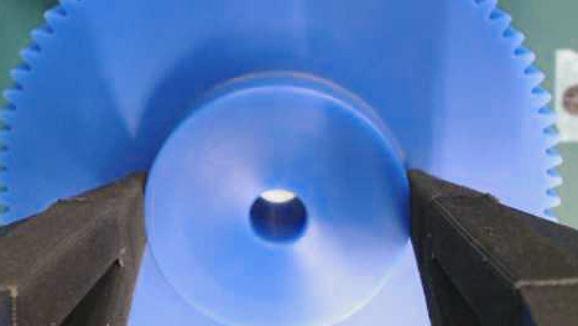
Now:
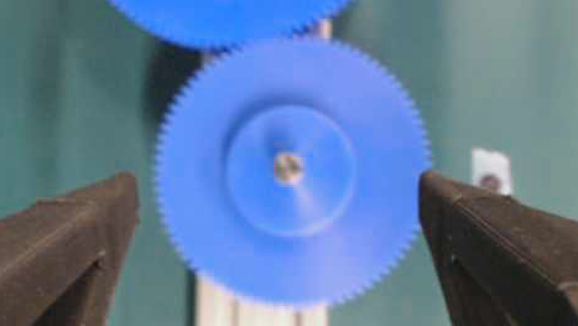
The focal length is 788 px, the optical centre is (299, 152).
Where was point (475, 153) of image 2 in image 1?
[560, 55]
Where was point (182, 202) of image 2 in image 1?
hidden
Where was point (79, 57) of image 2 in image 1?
out of view
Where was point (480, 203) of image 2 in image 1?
on the gripper
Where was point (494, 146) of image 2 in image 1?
out of view
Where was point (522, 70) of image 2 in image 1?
out of view
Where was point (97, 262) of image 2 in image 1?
on the gripper
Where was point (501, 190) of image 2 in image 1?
out of view
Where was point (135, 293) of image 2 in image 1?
hidden
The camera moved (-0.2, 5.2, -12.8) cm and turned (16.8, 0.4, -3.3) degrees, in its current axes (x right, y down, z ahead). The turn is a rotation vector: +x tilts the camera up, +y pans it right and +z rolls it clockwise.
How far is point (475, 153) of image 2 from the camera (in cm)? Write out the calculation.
In image 1: (560, 55)
Lens distortion: small
With the camera's turn undone = (560, 55) rotated by (-16.8, -0.4, 3.3) degrees = (555, 303)
Parallax in y = 303 - 153 = 150 px
Pixels from centre = 303 - 152 = 151 px
Depth = (focal length · move down - pixels from centre · move ahead) / parallax = (788 · 5.2 - 151 · (-12.8)) / 150 = (4097.6 - (-1932.8)) / 150 = 6030.4 / 150 = 40.2 cm
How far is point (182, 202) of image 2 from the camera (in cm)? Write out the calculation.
In image 1: hidden, so can't triangulate
Depth ≈ 35.0 cm
